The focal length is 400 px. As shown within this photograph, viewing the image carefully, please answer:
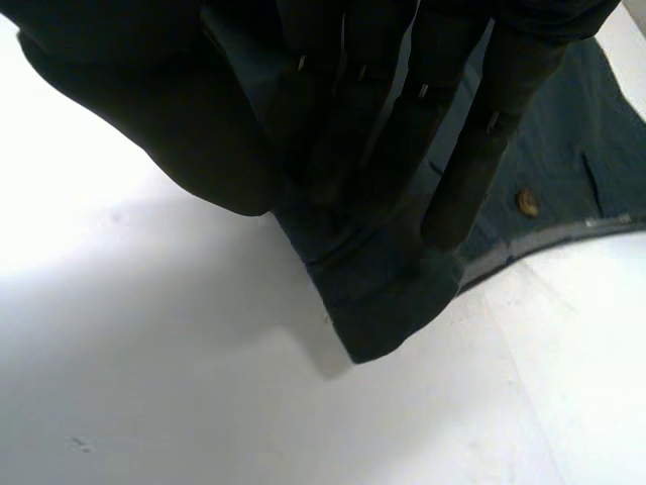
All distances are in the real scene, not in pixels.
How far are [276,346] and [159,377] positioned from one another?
4.6cm

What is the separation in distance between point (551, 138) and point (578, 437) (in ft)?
0.752

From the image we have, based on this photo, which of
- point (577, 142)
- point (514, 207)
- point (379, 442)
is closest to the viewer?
point (379, 442)

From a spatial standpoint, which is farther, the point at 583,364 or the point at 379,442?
the point at 583,364

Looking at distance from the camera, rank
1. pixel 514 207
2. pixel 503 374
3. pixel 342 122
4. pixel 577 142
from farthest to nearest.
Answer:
pixel 577 142 > pixel 514 207 > pixel 503 374 > pixel 342 122

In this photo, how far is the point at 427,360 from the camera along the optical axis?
0.195m

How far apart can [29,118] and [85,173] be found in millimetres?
33

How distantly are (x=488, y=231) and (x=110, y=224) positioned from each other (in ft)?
0.683

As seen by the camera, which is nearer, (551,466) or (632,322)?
(551,466)

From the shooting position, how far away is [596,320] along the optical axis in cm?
26.2

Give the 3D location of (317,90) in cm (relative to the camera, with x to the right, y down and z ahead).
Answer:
(-0.1, -4.9, 13.0)

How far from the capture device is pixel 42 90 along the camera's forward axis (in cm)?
17.1

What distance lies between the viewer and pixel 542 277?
0.840 ft

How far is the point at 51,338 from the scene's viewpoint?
0.448ft

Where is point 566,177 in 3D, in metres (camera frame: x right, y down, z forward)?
(0.195, -0.049, 0.311)

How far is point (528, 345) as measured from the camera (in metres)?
0.227

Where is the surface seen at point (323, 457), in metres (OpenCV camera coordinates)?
(0.002, 0.086, 0.155)

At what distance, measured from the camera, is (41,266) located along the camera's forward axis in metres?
0.143

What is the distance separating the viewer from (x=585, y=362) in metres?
0.242

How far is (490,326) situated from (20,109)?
0.816 feet

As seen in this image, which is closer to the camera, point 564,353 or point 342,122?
point 342,122

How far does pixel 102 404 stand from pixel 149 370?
0.059 ft

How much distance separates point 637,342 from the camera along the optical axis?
27.2 centimetres
